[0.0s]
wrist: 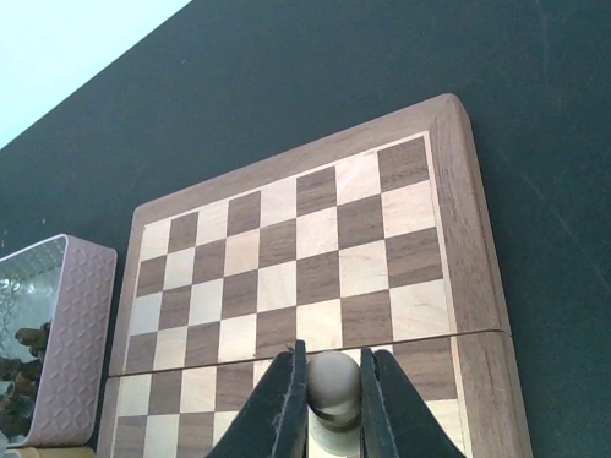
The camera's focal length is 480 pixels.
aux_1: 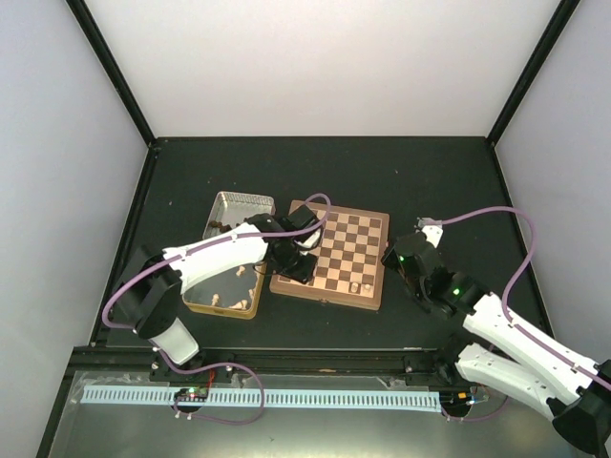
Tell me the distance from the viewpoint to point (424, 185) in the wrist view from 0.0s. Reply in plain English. Depth: 10.7 inches.
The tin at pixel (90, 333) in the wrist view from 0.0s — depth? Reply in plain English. It's 16.2 inches away.
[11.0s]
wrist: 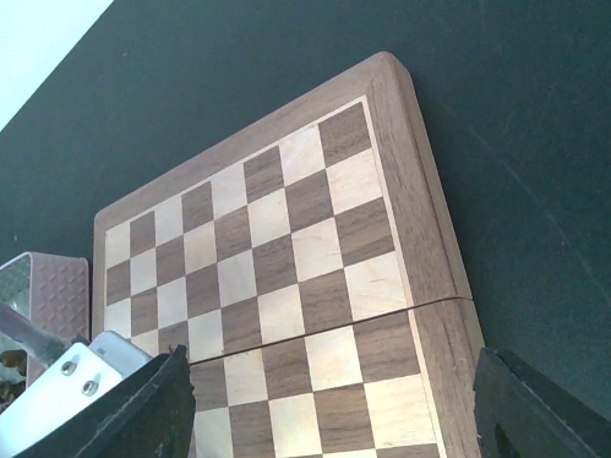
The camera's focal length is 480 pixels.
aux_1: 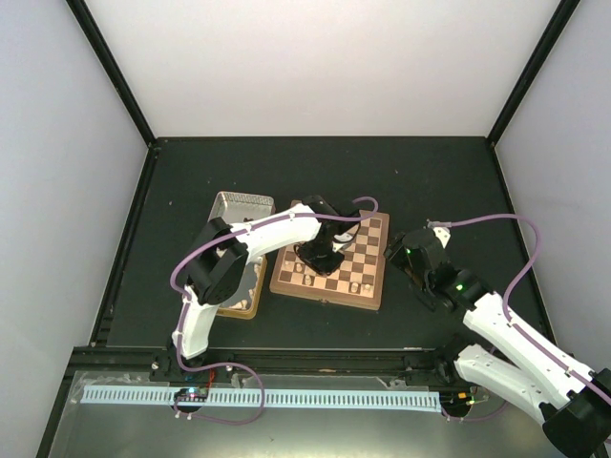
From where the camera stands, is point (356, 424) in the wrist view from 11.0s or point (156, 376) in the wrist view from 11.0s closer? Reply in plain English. I'd say point (156, 376) in the wrist view from 11.0s.
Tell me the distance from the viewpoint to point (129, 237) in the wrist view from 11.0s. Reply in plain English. That's 14.8 inches.
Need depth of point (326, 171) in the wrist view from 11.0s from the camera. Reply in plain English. The depth is 10.7 inches.
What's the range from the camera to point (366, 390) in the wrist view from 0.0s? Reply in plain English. That's 3.1 inches.
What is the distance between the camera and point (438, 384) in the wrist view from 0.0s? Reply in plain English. About 9.1 inches from the camera.
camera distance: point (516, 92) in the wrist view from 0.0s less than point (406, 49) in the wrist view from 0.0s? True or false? true
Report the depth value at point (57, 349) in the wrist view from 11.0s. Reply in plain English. About 8.0 inches.
